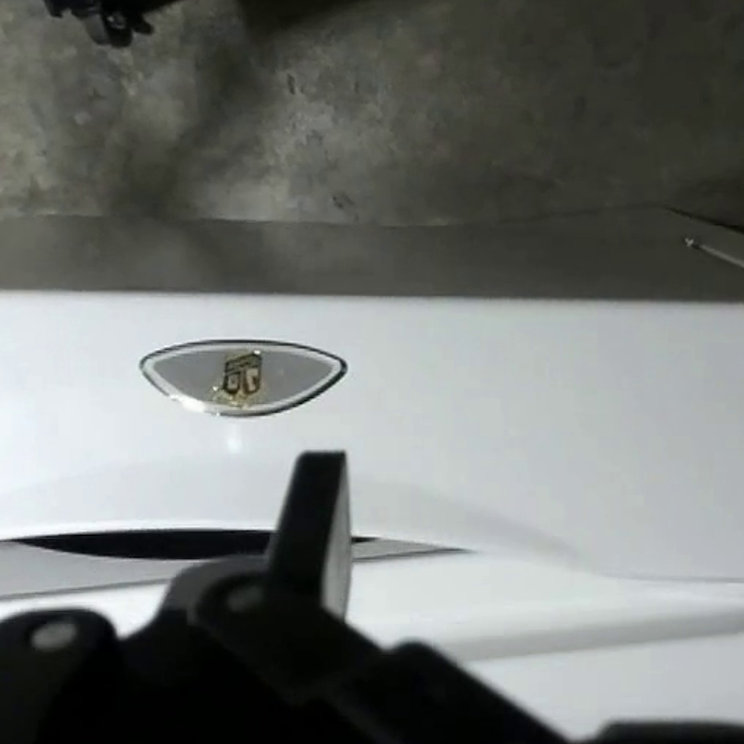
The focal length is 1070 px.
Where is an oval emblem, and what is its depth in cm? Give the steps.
Location: (229, 378)
Edge pixels: (147, 378), (339, 378)
Apparent span = 339 − 147 = 192 px
Actual span ≈ 9.0 cm
Depth = focal length × actual span / apparent span = 1070 × 9.0 / 192 = 50.2 cm
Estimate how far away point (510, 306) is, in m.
0.506
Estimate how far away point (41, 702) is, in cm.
9.7
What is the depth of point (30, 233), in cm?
79.9
